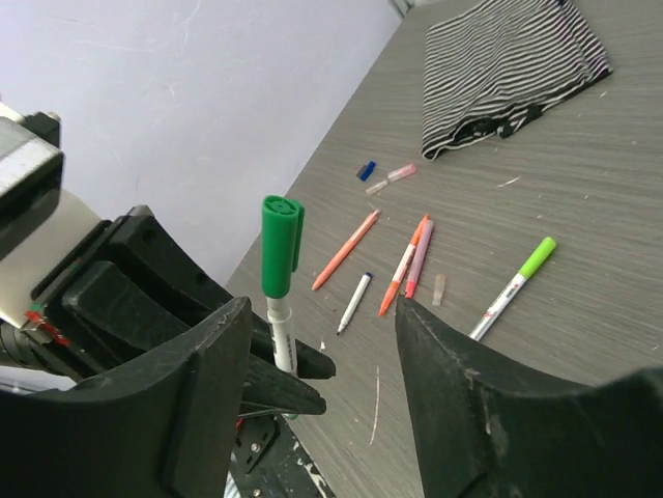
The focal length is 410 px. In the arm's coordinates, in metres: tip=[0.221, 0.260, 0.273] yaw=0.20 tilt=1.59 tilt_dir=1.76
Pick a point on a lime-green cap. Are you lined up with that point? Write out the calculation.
Lime-green cap: pixel (546, 246)
Going straight down, the gripper lands at: (319, 302)
Gap right in the image ≈ 0.057 m
Gap up in the image ≈ 0.161 m
Image right, in the arm's axes = (cos(yaw), sin(yaw)) = (cos(0.20), sin(0.20)) = (0.980, 0.199)
Image up, in the arm's axes = (-sin(yaw), cos(yaw)) = (-0.199, 0.980)
Move = gap right * image right + gap up * image up = 0.057 * (0.980, 0.199) + 0.161 * (-0.199, 0.980) = (0.024, 0.169) m
Goal = tip + move = (0.221, 0.260) + (0.024, 0.169) = (0.245, 0.429) m
Length of the move = sqrt(0.024^2 + 0.169^2) = 0.171 m
Lined up (within 0.02 m)? 0.171 >= 0.02, so no
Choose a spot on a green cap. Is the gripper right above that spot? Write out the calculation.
Green cap: pixel (282, 213)
Going straight down, the gripper lands at: (319, 302)
Gap right in the image ≈ 0.016 m (as if seen from straight overhead; perspective puts the point's pixel left of the landing spot)
Gap up in the image ≈ 0.007 m
Image right, in the arm's axes = (cos(yaw), sin(yaw)) = (cos(0.20), sin(0.20)) = (0.980, 0.199)
Image up, in the arm's axes = (-sin(yaw), cos(yaw)) = (-0.199, 0.980)
Move = gap right * image right + gap up * image up = 0.016 * (0.980, 0.199) + 0.007 * (-0.199, 0.980) = (0.014, 0.010) m
Goal = tip + move = (0.221, 0.260) + (0.014, 0.010) = (0.235, 0.270) m
Length of the move = sqrt(0.014^2 + 0.010^2) = 0.017 m
Lined up (within 0.02 m)? 0.017 < 0.02, so yes
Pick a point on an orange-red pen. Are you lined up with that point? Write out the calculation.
Orange-red pen: pixel (408, 254)
Going straight down, the gripper lands at: (319, 302)
Gap right in the image ≈ -0.079 m (as if seen from straight overhead; perspective puts the point's pixel right of the landing spot)
Gap up in the image ≈ 0.232 m
Image right, in the arm's axes = (cos(yaw), sin(yaw)) = (cos(0.20), sin(0.20)) = (0.980, 0.199)
Image up, in the arm's axes = (-sin(yaw), cos(yaw)) = (-0.199, 0.980)
Move = gap right * image right + gap up * image up = -0.079 * (0.980, 0.199) + 0.232 * (-0.199, 0.980) = (-0.124, 0.212) m
Goal = tip + move = (0.221, 0.260) + (-0.124, 0.212) = (0.097, 0.472) m
Length of the move = sqrt((-0.124)^2 + 0.212^2) = 0.246 m
Lined up (within 0.02 m)? 0.246 >= 0.02, so no
